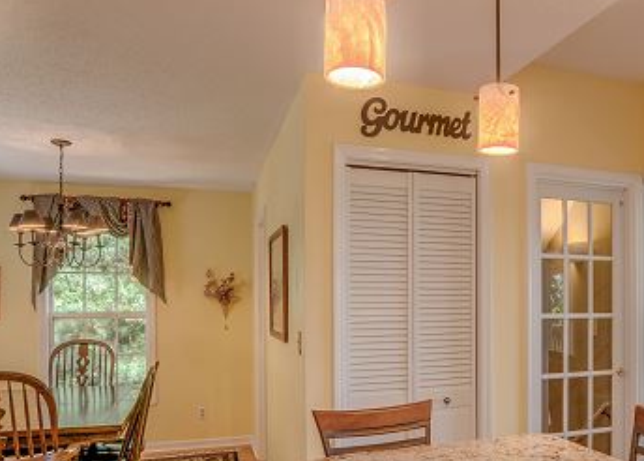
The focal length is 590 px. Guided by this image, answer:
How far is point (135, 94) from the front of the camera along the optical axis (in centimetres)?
330

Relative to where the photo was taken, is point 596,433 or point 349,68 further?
point 596,433

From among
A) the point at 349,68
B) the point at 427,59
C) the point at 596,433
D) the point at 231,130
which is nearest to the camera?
the point at 349,68

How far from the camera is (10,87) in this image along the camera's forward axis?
324 cm

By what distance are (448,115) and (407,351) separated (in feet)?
3.98

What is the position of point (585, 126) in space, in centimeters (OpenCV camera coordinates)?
(151, -60, 319)

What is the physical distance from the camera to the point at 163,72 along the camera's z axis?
2962 mm

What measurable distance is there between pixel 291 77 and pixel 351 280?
1019mm

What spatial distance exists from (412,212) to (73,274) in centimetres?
409

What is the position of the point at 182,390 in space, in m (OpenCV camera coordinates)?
(-1.30, 1.55, 5.85)

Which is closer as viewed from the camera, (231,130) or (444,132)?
(444,132)

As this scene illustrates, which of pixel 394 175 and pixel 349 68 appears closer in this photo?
pixel 349 68

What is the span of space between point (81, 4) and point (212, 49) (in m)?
0.53

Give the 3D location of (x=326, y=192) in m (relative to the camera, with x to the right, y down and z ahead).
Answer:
(0.04, -0.18, 2.81)

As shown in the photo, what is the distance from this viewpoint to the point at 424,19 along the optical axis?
226 cm

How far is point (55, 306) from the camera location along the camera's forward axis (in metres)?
5.83

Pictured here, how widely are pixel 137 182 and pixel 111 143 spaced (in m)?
1.53

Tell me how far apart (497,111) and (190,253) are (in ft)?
15.5

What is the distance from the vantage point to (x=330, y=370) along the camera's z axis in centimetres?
275

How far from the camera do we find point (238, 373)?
19.5ft

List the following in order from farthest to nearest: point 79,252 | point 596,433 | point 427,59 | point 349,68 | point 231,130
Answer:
1. point 79,252
2. point 231,130
3. point 596,433
4. point 427,59
5. point 349,68

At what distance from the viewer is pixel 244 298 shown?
6.02 meters

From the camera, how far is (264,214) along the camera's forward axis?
477cm
